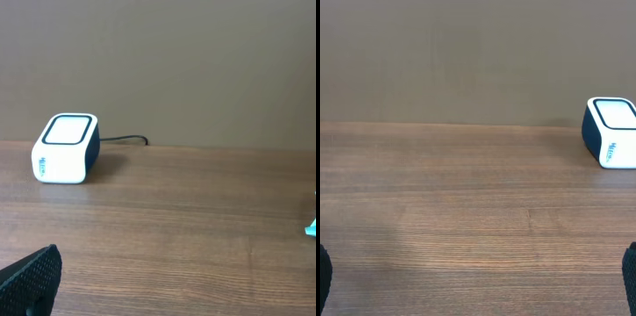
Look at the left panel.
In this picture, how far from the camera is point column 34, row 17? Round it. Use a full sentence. From the viewpoint of this photo, point column 34, row 17 is 0.57 m away.
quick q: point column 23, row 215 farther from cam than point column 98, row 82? Nope.
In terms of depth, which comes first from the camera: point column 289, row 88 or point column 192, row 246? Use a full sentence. The nearer to the camera, of point column 289, row 88 and point column 192, row 246, is point column 192, row 246.
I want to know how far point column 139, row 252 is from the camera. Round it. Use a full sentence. Point column 139, row 252 appears at a camera distance of 0.35 m.
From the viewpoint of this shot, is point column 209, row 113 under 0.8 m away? Yep.
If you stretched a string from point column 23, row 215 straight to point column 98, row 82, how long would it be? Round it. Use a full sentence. The 3D distance between point column 23, row 215 and point column 98, row 82 comes to 0.30 m.
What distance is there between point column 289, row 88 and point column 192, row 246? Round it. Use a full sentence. The direct distance between point column 289, row 88 and point column 192, row 246 works out to 0.39 m.
